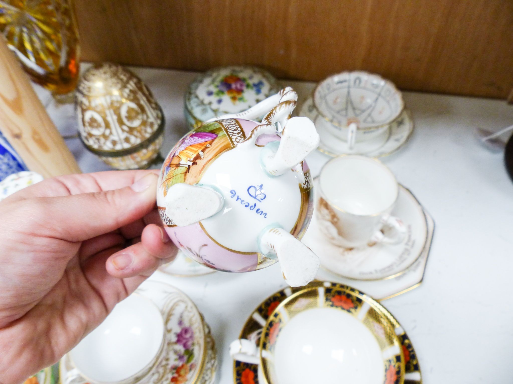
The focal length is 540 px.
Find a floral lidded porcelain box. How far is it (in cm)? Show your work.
Position in the image: (226, 92)
Edge pixels: (185, 107), (273, 76)
Apparent span = √((273 - 185)² + (107 - 76)²) = 93 px
Actual span ≈ 8.1 cm
Depth = focal length · actual span / apparent span = 540 · 8.1 / 93 = 47.0 cm
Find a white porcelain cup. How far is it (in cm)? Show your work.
Position in the image: (358, 202)
Edge pixels: (337, 157), (377, 242)
Apparent span = √((377 - 337)² + (242 - 157)²) = 94 px
Actual span ≈ 7.6 cm
Depth = focal length · actual span / apparent span = 540 · 7.6 / 94 = 43.7 cm
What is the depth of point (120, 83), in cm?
41.7
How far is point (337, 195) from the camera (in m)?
0.456
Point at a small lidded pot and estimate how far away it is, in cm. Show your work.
Position in the image: (118, 117)
Edge pixels: (94, 65), (144, 167)
Apparent span = √((144 - 94)² + (167 - 65)²) = 114 px
Actual span ≈ 9.0 cm
Depth = focal length · actual span / apparent span = 540 · 9.0 / 114 = 42.6 cm
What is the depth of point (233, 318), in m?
0.405
